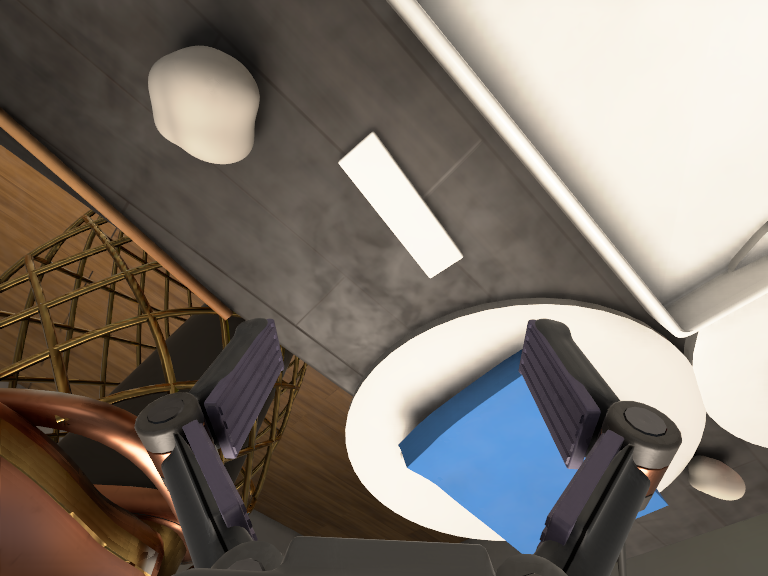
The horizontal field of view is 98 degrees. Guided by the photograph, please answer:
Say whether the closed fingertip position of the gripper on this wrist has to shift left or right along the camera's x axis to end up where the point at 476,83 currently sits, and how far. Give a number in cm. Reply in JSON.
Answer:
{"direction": "right", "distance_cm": 5.6}

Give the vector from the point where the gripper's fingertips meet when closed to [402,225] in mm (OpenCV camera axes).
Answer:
(11, -80, 177)

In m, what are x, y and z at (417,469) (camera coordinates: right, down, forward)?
(0.037, 0.200, 0.370)

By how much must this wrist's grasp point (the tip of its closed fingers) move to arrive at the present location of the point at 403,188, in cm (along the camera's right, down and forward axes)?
(1.1, -11.0, 16.1)

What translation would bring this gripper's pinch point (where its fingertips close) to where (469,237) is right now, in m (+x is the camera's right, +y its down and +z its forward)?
(0.076, -0.070, 0.187)

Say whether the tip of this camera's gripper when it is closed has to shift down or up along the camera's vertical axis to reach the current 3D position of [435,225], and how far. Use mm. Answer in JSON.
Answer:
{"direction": "up", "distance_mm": 80}

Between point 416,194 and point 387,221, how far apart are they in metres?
0.036

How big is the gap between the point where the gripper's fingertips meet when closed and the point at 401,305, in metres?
0.227

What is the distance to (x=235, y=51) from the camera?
263mm

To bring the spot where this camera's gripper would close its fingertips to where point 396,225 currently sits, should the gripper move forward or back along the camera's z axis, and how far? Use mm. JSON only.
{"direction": "forward", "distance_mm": 178}

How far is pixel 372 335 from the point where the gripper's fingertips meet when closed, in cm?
25.0

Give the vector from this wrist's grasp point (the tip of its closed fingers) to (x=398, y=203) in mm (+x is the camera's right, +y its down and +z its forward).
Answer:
(7, -98, 168)

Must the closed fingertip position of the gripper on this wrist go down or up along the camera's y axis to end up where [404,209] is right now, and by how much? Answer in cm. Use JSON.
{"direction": "up", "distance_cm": 9.3}

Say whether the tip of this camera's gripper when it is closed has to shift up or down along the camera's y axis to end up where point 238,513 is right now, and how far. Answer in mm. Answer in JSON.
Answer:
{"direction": "down", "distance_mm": 25}

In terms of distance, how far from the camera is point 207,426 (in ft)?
0.323

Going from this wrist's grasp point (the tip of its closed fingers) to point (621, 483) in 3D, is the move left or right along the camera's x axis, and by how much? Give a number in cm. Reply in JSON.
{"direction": "right", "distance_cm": 4.7}

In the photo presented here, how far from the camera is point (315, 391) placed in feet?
4.749

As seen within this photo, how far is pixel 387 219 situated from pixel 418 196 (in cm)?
3.5

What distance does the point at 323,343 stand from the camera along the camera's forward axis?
0.392m

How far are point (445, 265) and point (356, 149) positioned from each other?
0.439 ft
